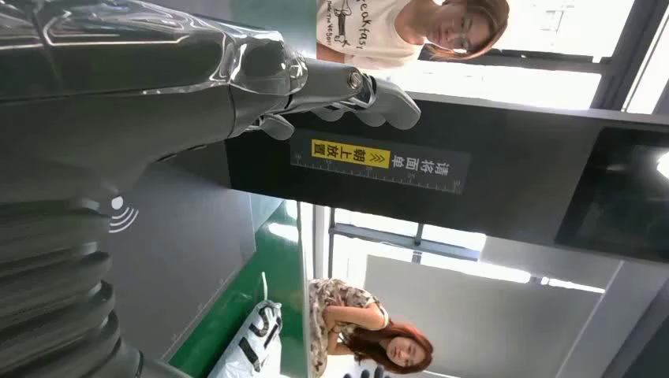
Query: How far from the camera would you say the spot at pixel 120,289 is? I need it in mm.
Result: about 311 millimeters
